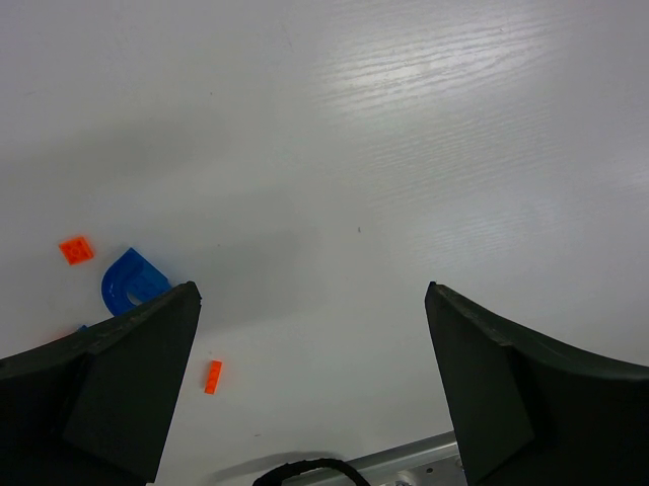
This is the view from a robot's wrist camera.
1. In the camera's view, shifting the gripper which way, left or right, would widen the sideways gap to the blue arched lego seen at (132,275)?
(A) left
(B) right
B
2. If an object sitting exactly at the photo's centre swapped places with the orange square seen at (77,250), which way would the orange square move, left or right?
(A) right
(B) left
A
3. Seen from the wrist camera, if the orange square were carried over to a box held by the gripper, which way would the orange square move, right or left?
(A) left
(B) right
B
